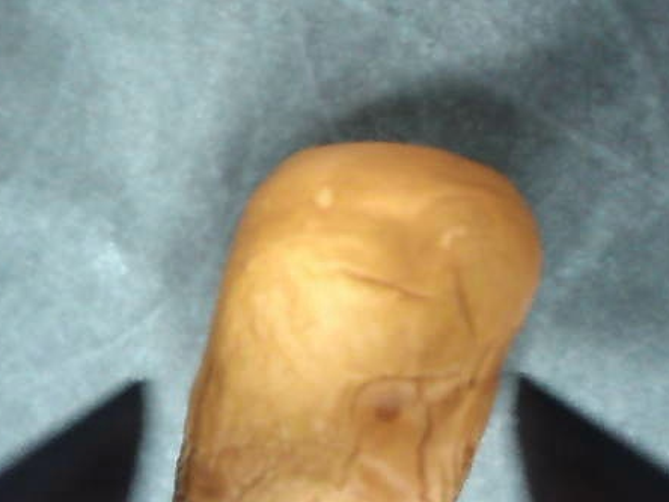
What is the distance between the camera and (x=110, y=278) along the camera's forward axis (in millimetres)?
143

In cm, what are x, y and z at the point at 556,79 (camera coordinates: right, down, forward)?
(4.0, -3.1, 12.2)

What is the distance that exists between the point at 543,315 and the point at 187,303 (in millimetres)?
73

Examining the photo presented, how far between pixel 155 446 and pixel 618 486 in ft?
0.344

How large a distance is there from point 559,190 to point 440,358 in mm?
55

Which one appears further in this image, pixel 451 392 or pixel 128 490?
pixel 128 490

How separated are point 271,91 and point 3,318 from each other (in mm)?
78

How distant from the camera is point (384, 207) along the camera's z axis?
0.090 metres

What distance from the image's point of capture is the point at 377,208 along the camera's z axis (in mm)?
90

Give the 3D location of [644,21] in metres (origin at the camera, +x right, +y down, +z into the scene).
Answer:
(0.053, -0.040, 0.117)

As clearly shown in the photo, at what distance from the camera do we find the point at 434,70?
4.86 inches

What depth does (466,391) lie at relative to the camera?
90mm

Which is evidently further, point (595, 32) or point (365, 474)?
point (595, 32)

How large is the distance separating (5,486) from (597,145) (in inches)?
4.28

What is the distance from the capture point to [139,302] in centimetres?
14.4

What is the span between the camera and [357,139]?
12.9 cm

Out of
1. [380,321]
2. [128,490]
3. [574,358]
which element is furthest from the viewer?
[574,358]

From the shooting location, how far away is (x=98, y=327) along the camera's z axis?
0.484 feet

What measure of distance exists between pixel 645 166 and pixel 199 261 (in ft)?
0.288

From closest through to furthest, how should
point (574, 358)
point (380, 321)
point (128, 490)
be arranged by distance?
point (380, 321)
point (128, 490)
point (574, 358)

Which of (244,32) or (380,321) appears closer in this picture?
(380,321)

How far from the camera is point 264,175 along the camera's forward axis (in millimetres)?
133

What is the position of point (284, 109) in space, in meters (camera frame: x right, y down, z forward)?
(-0.010, -0.027, 0.128)
